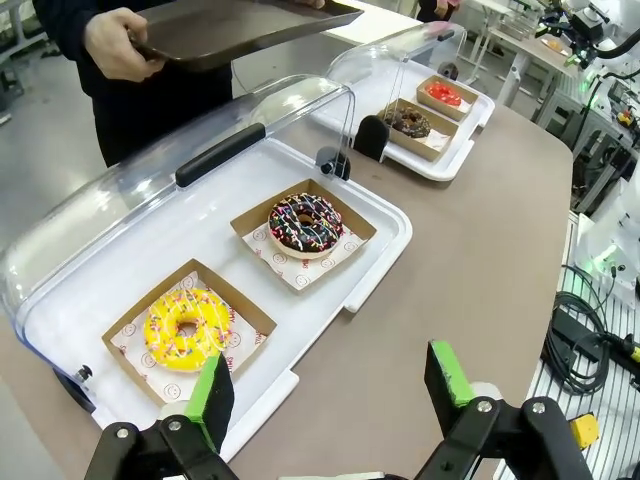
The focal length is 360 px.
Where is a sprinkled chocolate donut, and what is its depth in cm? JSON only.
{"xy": [305, 224], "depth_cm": 46.5}
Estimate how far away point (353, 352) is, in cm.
39.8
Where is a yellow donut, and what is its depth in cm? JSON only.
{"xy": [174, 350], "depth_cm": 33.0}
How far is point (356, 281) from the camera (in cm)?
44.1
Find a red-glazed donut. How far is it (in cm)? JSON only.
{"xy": [441, 92], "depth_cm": 76.2}
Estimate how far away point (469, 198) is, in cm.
59.3
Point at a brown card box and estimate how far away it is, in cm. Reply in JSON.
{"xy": [238, 302], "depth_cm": 38.8}
